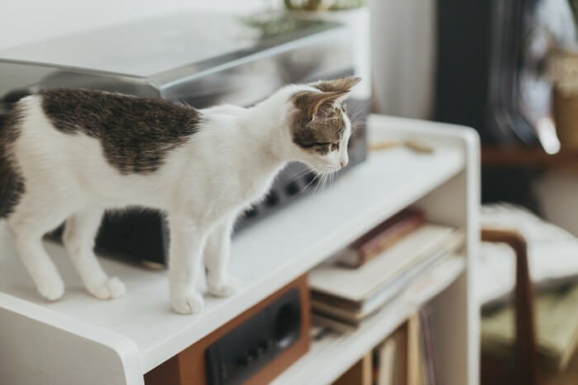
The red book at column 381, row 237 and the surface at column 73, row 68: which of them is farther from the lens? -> My answer is the red book at column 381, row 237.
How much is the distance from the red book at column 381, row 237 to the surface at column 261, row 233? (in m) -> Somewhere around 0.296 meters.
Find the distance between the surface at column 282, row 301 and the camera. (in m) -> 1.666 meters.
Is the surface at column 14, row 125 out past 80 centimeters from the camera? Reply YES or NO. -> YES.
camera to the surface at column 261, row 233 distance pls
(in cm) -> 174.1 centimeters or so.
